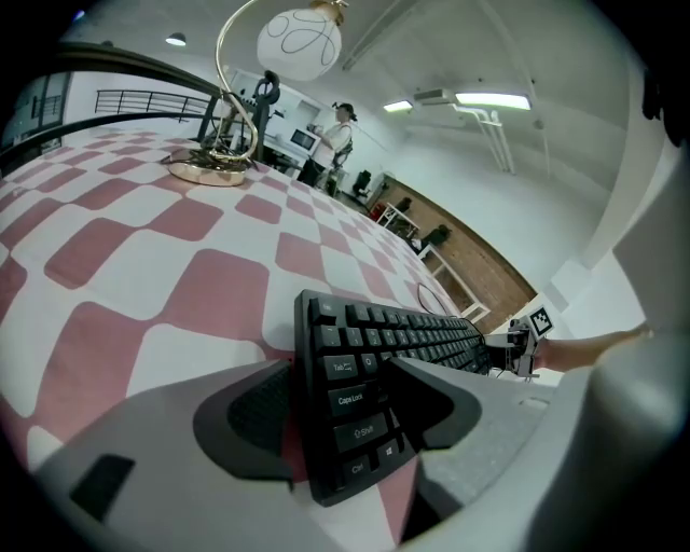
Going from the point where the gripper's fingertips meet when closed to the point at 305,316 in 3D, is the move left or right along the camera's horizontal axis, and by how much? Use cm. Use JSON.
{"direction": "left", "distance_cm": 3.7}

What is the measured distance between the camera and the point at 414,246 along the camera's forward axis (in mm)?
3297

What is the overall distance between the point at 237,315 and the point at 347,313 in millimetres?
88

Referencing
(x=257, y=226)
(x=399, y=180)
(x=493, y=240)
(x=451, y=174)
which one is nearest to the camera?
(x=257, y=226)

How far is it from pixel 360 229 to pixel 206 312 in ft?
1.418

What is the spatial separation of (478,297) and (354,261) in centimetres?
234.6

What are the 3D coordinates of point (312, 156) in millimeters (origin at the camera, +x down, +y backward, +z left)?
(-1604, -1840, 454)

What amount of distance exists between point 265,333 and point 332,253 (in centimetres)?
17.6

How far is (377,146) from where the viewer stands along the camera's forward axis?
15.796ft

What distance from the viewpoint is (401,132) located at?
14.602 ft

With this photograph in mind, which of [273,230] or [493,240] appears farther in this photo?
[493,240]

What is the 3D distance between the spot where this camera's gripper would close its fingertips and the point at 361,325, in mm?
22

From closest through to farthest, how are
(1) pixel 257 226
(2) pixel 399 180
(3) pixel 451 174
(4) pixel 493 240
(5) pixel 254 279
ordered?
(5) pixel 254 279, (1) pixel 257 226, (4) pixel 493 240, (3) pixel 451 174, (2) pixel 399 180

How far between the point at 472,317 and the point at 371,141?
6067mm

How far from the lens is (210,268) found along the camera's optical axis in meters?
0.125

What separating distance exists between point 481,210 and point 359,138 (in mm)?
4617

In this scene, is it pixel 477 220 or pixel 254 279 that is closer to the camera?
pixel 254 279

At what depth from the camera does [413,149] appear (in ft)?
13.893

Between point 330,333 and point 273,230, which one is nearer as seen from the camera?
point 330,333

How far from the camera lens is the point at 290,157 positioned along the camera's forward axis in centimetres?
148.2

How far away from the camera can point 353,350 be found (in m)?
0.112

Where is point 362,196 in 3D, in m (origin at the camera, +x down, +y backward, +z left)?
(-3.088, -5.776, -0.611)

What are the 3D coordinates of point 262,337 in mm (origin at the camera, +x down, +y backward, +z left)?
(46, -114, 65)

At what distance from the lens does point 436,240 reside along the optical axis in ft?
10.748

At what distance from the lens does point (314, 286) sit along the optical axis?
0.189m

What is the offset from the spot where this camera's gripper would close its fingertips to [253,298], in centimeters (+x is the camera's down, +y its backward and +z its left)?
(-3.6, -2.4, 9.1)
